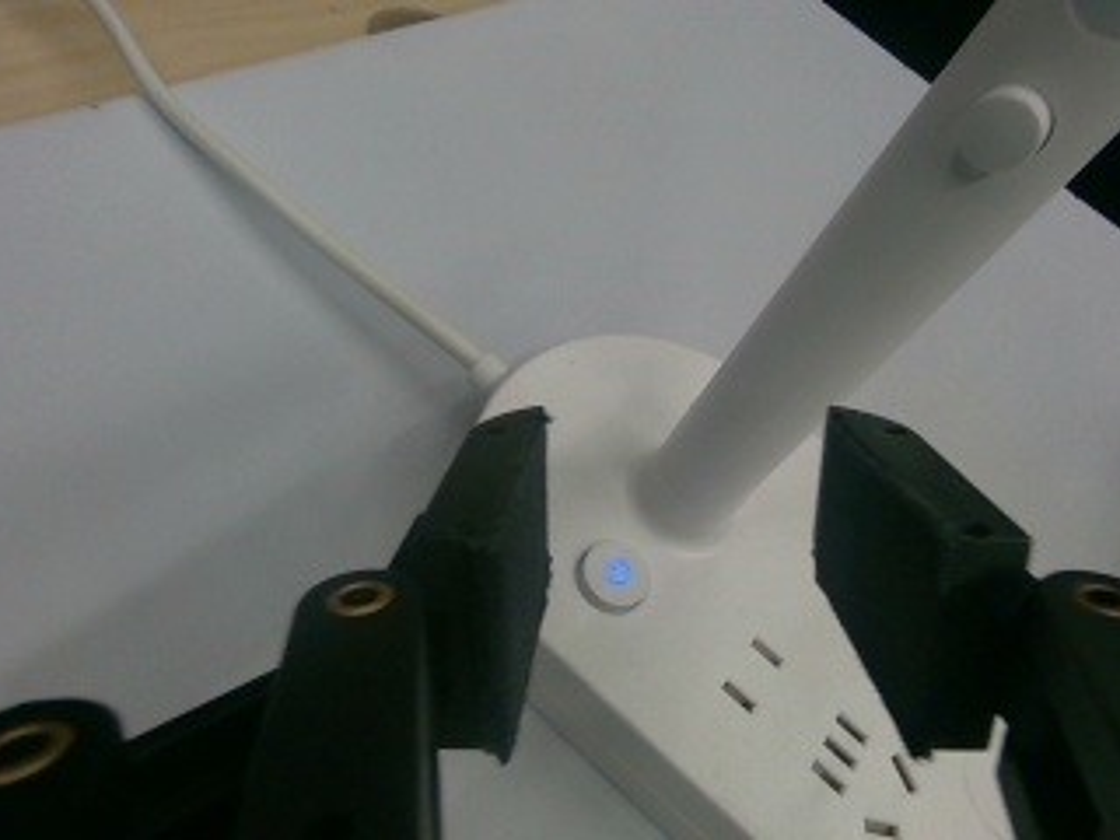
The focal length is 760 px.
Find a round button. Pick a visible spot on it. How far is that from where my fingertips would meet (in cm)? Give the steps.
Where the fingertips would meet: pixel (680, 471), depth ≈ 11.4 cm
Round button: pixel (614, 575), depth ≈ 16.0 cm
Ahead = object depth - fingertip depth = 16.0 - 11.4 = 4.6 cm
Right of the fingertips ≈ -1.0 cm
Down from the fingertips ≈ 2.5 cm
Distance = √(ahead² + right² + down²) = √(4.6² + (-1.0)² + 2.5²) = 5.3 cm
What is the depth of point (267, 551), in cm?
16.9
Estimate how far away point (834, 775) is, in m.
0.156
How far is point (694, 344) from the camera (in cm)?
25.5
